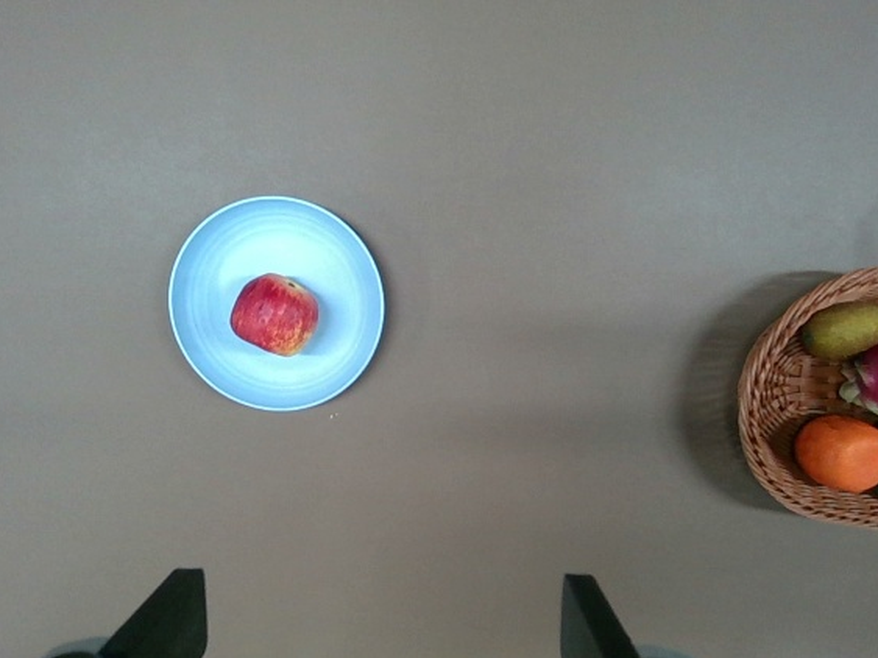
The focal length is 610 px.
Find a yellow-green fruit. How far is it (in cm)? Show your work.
Pixel: (842, 331)
Endpoints: (836, 304), (856, 355)
Size in the image = √((856 - 836)² + (355 - 304)²) = 55 px
Real size ≈ 4.8 cm
Distance = focal length · real size / size in the image = 610 · 4.8 / 55 = 53.2 cm
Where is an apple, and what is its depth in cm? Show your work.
Pixel: (273, 315)
Endpoints: (238, 295), (312, 332)
Size in the image = √((312 - 238)² + (332 - 295)²) = 83 px
Real size ≈ 7.0 cm
Distance = focal length · real size / size in the image = 610 · 7.0 / 83 = 51.4 cm
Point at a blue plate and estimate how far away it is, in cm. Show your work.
Pixel: (290, 237)
Endpoints: (199, 226), (353, 380)
Size in the image = √((353 - 199)² + (380 - 226)²) = 218 px
Real size ≈ 19.9 cm
Distance = focal length · real size / size in the image = 610 · 19.9 / 218 = 55.7 cm
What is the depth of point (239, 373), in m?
0.584
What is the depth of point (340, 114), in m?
0.548
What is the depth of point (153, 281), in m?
0.575
